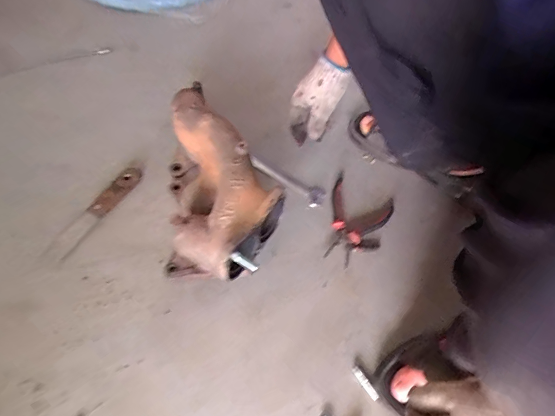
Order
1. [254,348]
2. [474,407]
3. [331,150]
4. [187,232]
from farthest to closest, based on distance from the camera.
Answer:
[331,150] > [254,348] > [187,232] > [474,407]

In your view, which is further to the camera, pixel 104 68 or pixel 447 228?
pixel 104 68

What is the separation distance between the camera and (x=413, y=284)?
55.2cm

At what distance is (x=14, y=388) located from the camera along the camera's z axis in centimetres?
45.9

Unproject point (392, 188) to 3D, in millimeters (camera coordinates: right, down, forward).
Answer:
(204, -36, 648)

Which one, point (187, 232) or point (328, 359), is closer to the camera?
point (187, 232)

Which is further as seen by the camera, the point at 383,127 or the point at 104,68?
the point at 104,68

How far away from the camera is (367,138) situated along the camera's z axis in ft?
2.186

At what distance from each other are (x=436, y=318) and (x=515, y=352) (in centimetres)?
43.3

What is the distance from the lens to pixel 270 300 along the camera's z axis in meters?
0.527

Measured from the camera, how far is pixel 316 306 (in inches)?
20.84

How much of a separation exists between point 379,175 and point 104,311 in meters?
0.497

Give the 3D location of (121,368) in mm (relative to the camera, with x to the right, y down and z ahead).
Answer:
(-205, 211, 478)

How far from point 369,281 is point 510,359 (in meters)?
0.422

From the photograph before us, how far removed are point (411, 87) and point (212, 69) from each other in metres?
0.495

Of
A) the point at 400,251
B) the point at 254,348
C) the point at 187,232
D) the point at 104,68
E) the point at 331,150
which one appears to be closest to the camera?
the point at 187,232

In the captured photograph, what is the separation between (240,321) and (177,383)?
0.111 metres

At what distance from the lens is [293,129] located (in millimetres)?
617

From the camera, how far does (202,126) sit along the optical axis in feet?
1.630

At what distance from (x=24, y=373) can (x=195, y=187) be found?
32.4 cm

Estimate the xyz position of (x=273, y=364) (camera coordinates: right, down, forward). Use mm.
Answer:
(-6, 209, 488)

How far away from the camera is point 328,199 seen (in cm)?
62.6

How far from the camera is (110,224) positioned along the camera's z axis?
1.862 feet
